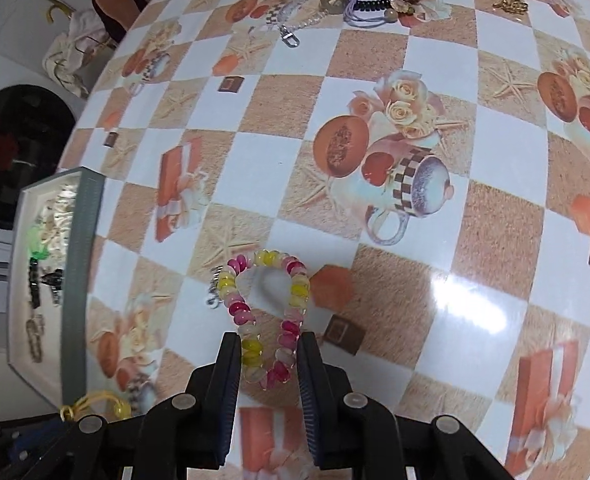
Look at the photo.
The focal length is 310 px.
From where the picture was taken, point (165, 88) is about 31.2cm away.
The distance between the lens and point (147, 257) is 26.8cm.
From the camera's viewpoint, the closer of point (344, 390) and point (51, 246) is point (344, 390).
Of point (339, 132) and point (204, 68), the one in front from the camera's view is point (339, 132).
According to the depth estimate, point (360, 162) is 21.6cm from the camera.
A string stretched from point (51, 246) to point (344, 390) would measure 38.0cm.
